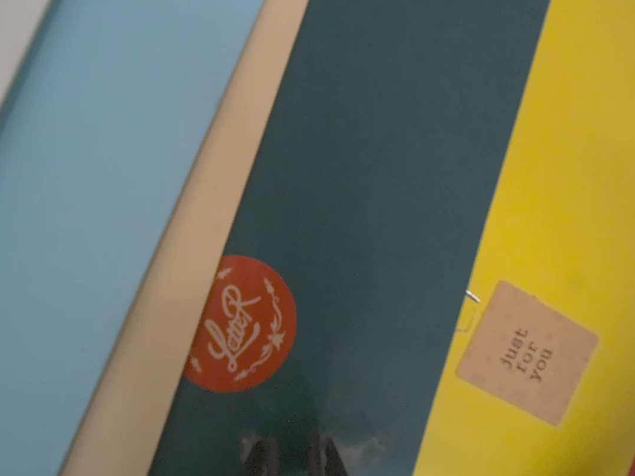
Suppose the camera were aimed squarely at the dark green envelope near [372, 180]. Which way, left or right, should it pan to center the red seal near [246, 331]?
Answer:
left
If you read the image row by row starting at the bottom edge, which of the dark green envelope near [372, 180] or the red seal near [246, 331] comes up first?
Answer:
the red seal
The arm must reach the dark green envelope near [372, 180], starting from the red seal near [246, 331]; which direction across the image is that, right or left?
Answer:
right
